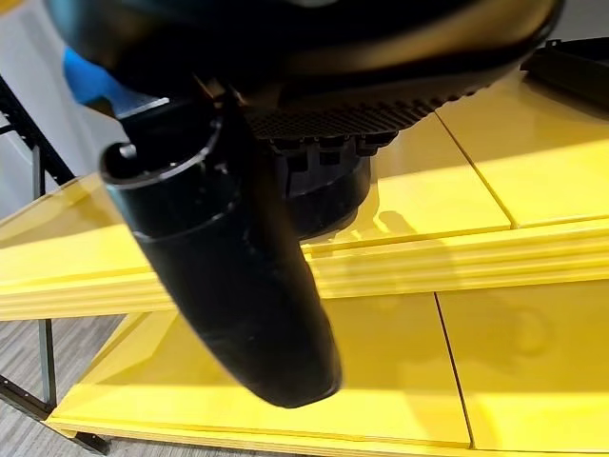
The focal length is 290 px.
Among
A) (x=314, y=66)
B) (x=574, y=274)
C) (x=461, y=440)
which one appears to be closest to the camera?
(x=314, y=66)

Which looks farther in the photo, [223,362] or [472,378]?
[472,378]

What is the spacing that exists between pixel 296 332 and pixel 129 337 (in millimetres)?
895

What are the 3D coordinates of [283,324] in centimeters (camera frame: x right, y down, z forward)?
(-0.5, 1.9, 6.2)

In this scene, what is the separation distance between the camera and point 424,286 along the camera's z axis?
7.37 inches

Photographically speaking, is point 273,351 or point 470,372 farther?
point 470,372

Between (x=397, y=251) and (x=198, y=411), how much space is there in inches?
22.94

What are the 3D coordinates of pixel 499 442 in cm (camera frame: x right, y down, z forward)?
(26.7, 28.3, 38.9)

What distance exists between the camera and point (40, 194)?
0.693 metres

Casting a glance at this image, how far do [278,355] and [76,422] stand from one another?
2.789ft

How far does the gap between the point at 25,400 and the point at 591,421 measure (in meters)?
1.042

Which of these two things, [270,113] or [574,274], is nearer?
[270,113]

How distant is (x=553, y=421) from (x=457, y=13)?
0.555m

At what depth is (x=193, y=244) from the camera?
0.051 m

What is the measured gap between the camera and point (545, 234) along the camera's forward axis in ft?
0.525

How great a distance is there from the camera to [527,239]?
6.40 inches

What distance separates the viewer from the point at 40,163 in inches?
27.69

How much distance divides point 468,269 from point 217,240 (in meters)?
0.173

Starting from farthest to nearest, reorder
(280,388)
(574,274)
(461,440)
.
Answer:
(461,440) > (574,274) > (280,388)

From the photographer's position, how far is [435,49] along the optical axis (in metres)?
0.046

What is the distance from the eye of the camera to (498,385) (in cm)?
44.4

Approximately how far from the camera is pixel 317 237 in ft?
0.673

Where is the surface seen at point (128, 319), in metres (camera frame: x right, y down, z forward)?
(-0.512, 0.245, 0.841)
